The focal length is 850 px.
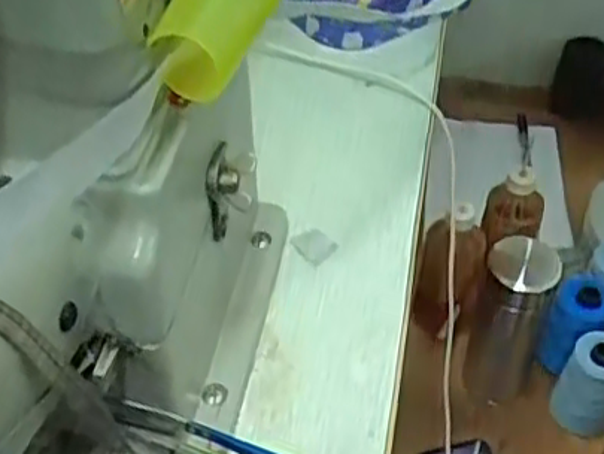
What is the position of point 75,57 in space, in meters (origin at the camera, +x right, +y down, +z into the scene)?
(-0.084, -0.063, 0.319)

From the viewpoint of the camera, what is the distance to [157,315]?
37.2 centimetres

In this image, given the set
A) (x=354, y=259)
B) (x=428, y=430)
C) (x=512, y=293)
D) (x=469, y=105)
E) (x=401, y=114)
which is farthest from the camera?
(x=469, y=105)

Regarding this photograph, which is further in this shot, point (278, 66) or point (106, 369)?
point (278, 66)

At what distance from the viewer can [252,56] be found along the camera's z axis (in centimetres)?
69.8

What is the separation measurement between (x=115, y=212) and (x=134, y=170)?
0.062ft

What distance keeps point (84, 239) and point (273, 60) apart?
36.6 cm

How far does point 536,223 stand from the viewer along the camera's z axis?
95.0 cm

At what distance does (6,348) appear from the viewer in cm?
31.5

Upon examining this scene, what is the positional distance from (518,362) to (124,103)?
641mm

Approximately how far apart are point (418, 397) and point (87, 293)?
593 mm

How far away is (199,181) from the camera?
0.410 meters

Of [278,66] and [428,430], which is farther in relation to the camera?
[428,430]

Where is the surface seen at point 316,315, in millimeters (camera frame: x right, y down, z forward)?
(9, 54, 515)

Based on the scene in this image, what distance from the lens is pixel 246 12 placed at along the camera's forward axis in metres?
0.371

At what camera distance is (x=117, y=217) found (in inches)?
13.75

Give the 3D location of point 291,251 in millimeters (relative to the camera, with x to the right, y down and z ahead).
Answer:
(-7, 16, 547)

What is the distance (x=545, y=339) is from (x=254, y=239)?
16.79 inches

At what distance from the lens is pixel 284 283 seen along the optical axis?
53.1cm

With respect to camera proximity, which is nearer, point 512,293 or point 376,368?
point 376,368

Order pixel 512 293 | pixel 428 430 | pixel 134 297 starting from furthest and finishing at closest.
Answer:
1. pixel 428 430
2. pixel 512 293
3. pixel 134 297

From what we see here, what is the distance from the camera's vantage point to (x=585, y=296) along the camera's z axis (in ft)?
2.771

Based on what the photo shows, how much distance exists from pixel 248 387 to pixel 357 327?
7.7 cm
